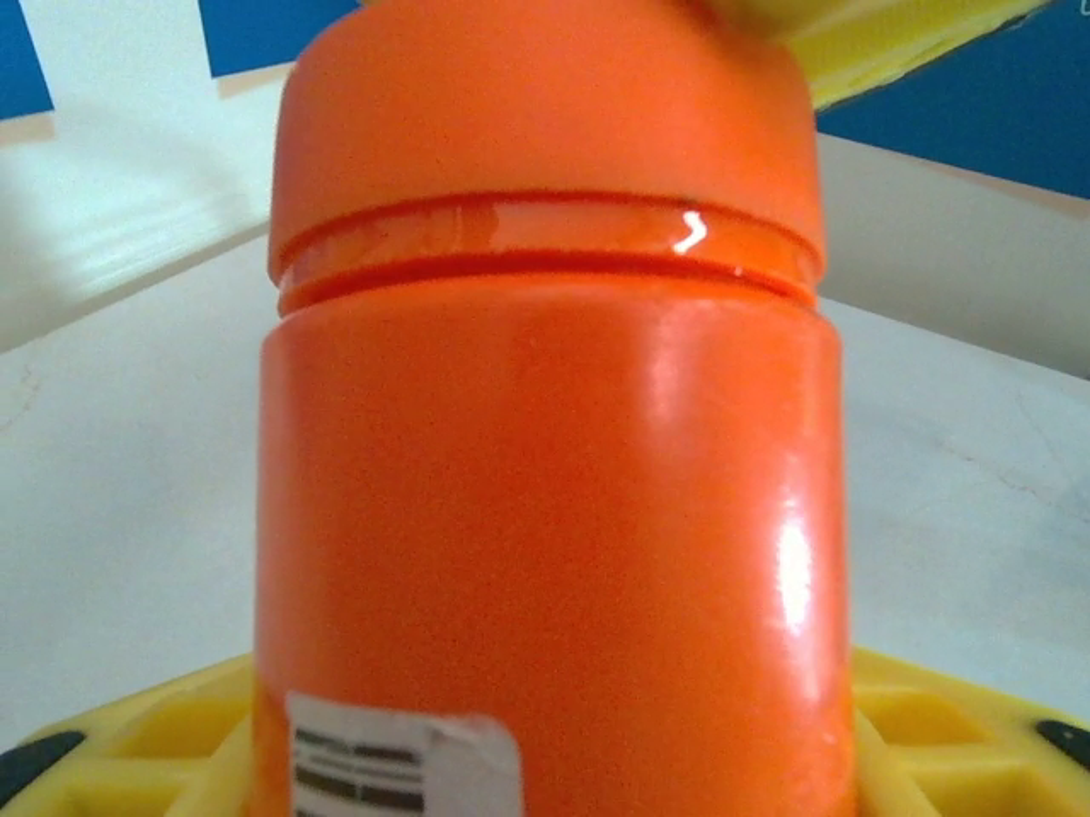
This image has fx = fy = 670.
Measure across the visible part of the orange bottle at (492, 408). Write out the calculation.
True span: about 5.0 cm
Edges: (263, 408), (838, 408)
Apparent span = 838 - 263 = 575 px
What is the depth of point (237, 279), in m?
0.531
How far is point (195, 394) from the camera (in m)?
0.419
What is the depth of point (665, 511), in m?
0.049
